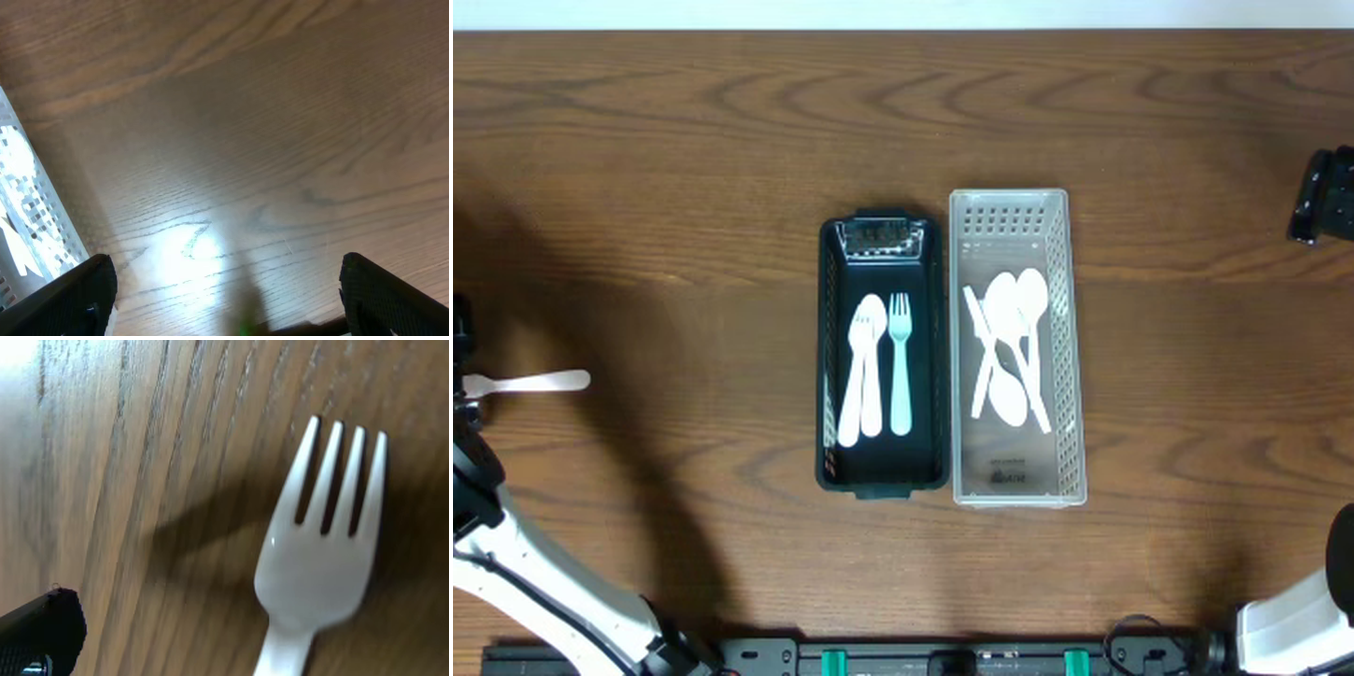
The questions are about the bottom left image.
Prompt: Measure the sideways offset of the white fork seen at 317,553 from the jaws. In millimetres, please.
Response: Best guess: 12 mm right.

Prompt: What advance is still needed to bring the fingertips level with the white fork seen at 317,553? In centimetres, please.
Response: Approximately 1.2 cm.

